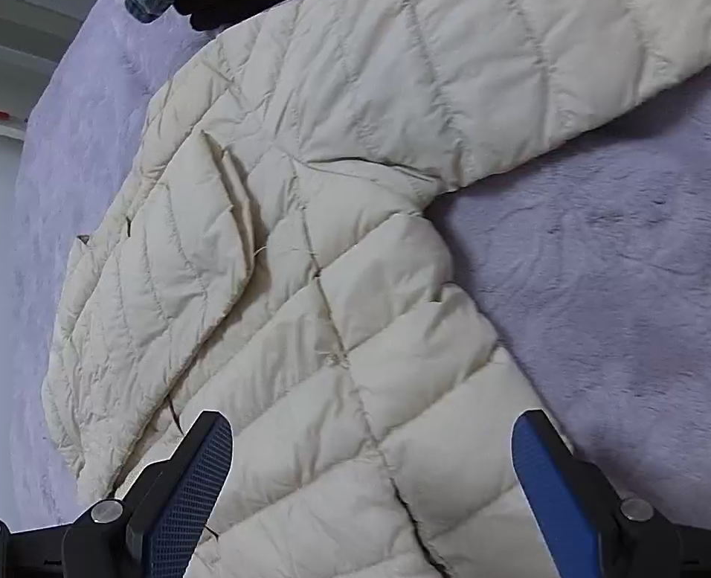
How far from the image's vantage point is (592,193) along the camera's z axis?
133 mm

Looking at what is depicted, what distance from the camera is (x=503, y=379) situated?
14.1 cm

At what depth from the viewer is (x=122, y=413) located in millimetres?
268

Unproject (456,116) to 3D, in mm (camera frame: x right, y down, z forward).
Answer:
(35, -61, 152)

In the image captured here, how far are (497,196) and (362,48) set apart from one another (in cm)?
8.7

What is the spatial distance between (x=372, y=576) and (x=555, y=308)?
11.3cm

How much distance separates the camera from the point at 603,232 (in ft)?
0.424

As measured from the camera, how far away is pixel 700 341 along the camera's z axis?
0.104 m

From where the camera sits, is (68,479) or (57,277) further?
(57,277)

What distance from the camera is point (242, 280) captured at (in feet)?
0.676

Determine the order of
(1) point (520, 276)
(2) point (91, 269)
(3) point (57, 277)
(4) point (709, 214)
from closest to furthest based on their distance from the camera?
(4) point (709, 214), (1) point (520, 276), (2) point (91, 269), (3) point (57, 277)

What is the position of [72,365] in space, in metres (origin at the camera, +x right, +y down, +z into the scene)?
(-0.252, 0.067, 0.347)

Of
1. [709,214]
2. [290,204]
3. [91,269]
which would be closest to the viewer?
[709,214]

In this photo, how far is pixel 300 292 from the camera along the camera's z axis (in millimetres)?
192

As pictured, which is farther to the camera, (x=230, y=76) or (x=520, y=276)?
(x=230, y=76)

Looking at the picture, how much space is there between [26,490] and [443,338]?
0.777 m

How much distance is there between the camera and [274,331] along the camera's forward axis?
19.4 centimetres

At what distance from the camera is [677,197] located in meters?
0.113

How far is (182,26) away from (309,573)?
1.533 feet

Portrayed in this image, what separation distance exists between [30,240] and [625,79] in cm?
97.0

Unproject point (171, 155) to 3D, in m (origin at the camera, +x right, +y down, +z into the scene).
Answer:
(-0.128, -0.092, 0.290)

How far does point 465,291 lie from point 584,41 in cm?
10.1

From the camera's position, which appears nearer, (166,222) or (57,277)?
(166,222)
